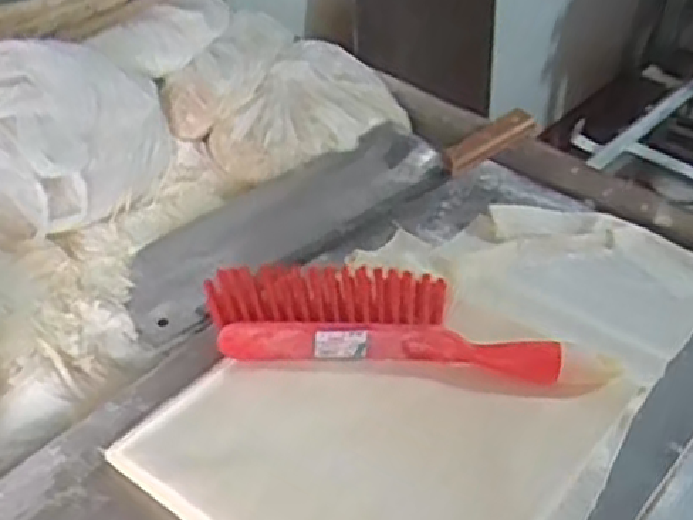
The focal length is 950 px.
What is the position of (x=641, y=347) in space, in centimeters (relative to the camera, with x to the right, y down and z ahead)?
(25.9, 7.7, 82.3)

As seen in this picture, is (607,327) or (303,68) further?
(303,68)

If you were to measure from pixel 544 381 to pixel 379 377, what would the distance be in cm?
12.8

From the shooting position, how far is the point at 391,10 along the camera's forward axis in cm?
144.5

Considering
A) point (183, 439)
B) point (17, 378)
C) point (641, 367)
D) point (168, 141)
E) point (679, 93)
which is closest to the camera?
point (183, 439)

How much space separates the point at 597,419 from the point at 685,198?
6.921 ft

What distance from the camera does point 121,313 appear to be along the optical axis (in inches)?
31.53

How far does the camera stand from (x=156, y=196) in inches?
35.74

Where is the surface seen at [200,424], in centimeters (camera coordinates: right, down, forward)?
(-10.0, 11.2, 65.4)

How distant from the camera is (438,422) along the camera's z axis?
70.5 centimetres

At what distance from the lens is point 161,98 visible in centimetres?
94.4

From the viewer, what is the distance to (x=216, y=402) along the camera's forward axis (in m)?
0.669

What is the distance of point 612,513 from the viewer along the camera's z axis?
0.740m

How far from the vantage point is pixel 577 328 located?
82.9 cm

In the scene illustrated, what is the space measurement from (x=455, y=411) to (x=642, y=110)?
1.945 m

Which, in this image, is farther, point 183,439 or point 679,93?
point 679,93

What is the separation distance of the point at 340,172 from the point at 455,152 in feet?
0.403

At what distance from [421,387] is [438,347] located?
3.3 cm

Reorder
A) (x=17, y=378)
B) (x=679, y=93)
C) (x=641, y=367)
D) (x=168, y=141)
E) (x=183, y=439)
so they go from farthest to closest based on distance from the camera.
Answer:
(x=679, y=93) > (x=168, y=141) > (x=641, y=367) > (x=17, y=378) > (x=183, y=439)

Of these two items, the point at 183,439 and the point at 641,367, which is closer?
the point at 183,439

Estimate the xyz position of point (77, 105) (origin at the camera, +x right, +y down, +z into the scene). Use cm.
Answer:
(-23.1, -13.2, 82.2)

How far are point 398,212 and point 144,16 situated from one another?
32.3 cm

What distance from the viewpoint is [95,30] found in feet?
3.044
